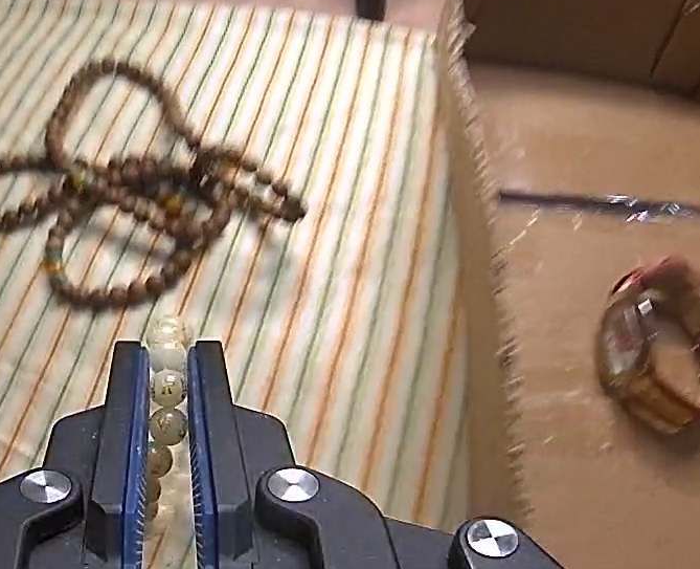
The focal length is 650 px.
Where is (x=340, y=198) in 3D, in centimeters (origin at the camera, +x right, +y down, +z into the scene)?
(-0.3, -3.3, 24.6)

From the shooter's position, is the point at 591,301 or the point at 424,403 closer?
the point at 424,403

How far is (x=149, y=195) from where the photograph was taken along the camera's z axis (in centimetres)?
23.2

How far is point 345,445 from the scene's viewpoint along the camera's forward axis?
7.99 inches

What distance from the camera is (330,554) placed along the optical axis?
70 millimetres

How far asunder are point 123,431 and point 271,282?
0.458ft

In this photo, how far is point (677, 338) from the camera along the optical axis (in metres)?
0.237

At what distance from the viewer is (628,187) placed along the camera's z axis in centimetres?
26.4

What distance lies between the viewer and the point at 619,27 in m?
0.276

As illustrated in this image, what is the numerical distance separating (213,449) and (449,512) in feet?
0.436

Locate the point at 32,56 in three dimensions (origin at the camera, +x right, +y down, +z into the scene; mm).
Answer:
(-144, -106, 258)

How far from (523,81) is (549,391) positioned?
0.144 meters

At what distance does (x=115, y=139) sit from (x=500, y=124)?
163 mm

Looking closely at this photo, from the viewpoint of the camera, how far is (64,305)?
0.207 metres

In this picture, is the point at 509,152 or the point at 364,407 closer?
the point at 364,407

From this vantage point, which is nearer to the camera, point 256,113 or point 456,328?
point 456,328

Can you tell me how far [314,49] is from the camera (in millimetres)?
283

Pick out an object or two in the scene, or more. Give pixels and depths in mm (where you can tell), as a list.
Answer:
- cream bead bracelet (165, 389)
- open cardboard box (650, 148): 278 mm
